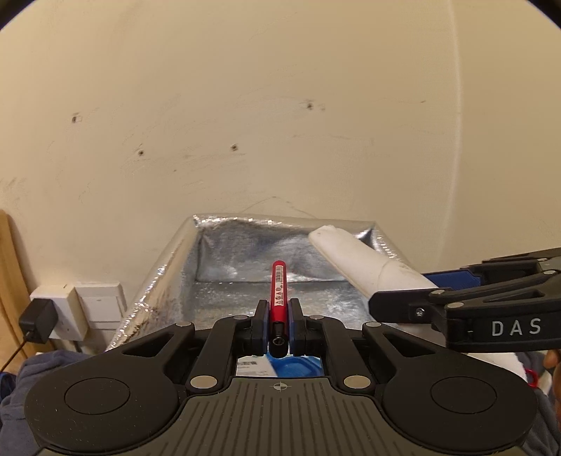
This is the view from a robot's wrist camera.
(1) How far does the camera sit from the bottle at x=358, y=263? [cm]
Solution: about 16.9 centimetres
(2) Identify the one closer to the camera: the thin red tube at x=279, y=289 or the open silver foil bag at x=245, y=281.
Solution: the thin red tube
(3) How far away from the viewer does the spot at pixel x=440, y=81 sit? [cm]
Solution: about 35.4 centimetres
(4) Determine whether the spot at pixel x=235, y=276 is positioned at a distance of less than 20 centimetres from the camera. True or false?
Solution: false
